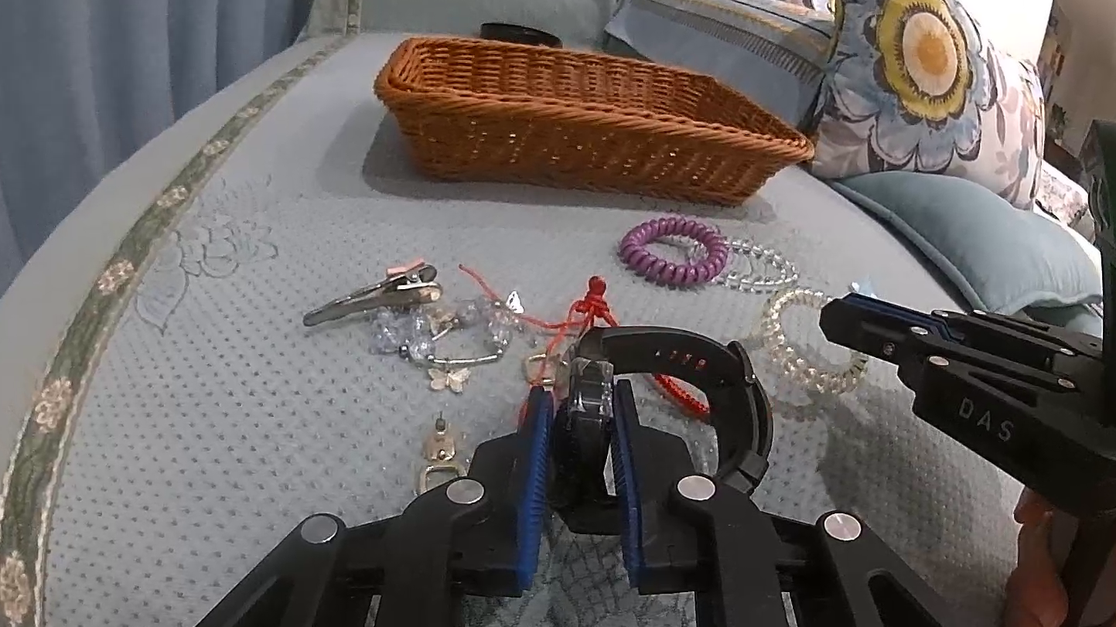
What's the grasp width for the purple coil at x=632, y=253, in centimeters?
~5.6 centimeters

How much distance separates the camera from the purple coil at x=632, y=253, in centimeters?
~23.8 centimeters

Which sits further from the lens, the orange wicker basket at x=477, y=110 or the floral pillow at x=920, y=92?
the floral pillow

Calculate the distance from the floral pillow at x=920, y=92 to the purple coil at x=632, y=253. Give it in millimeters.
~482 millimeters

